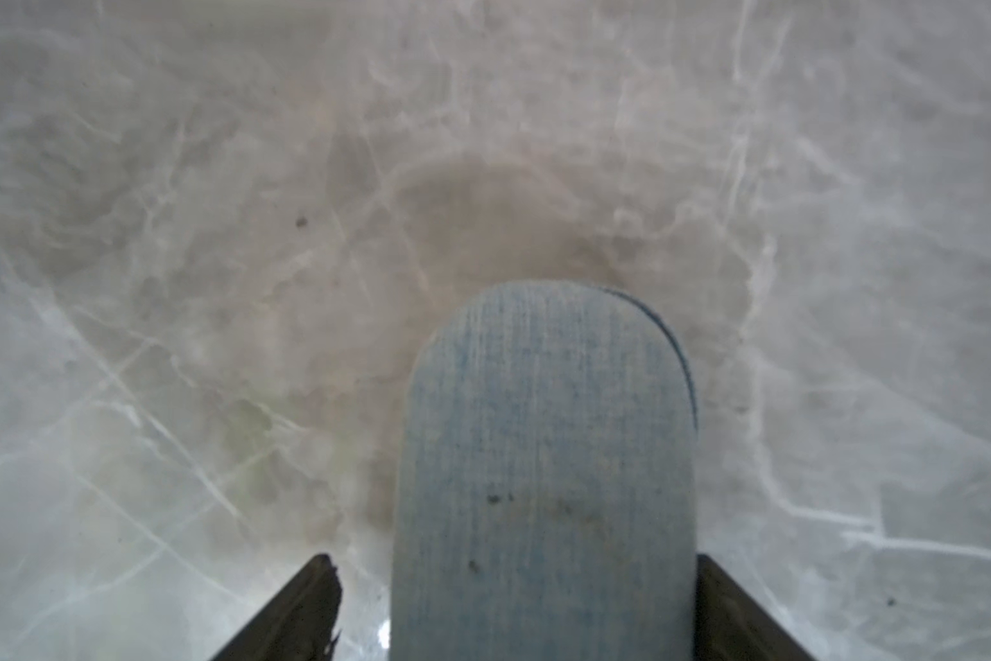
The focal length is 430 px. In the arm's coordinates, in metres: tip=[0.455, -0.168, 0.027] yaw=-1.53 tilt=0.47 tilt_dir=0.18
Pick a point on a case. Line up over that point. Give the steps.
Case: at (541, 491)
Spot straight below the gripper: (508, 582)
Offset right in the image ≈ 0.007 m
Offset up in the image ≈ 0.025 m
Image right, in the arm's axes = (cos(yaw), sin(yaw)) = (cos(-1.53), sin(-1.53)) = (0.041, -0.999)
Image up, in the arm's axes = (-sin(yaw), cos(yaw)) = (0.999, 0.041)
Move = offset right * image right + offset up * image up = 0.007 * (0.041, -0.999) + 0.025 * (0.999, 0.041) = (0.025, -0.006) m
Target = tip + move = (0.455, -0.168) + (0.025, -0.006) = (0.480, -0.174) m
Distance to move = sqrt(0.025^2 + (-0.006)^2) = 0.026 m
Already lined up (within 0.02 m)? 0.026 >= 0.02, so no
